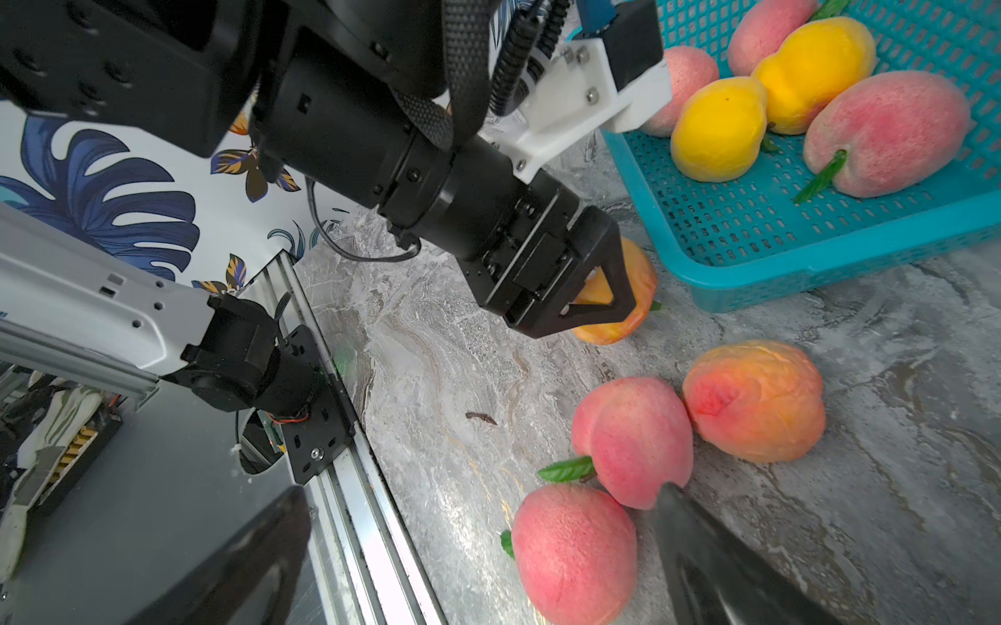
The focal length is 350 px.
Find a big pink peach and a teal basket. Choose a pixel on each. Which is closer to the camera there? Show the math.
Big pink peach: at (631, 428), depth ≈ 20.4 cm
Teal basket: at (860, 239), depth ≈ 18.0 cm
Compare the depths: 18.0 < 20.4
Closer: teal basket
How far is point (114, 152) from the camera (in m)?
0.444
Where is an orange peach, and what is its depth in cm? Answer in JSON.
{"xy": [752, 389], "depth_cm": 19.8}
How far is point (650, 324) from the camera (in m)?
0.308
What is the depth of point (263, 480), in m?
0.388
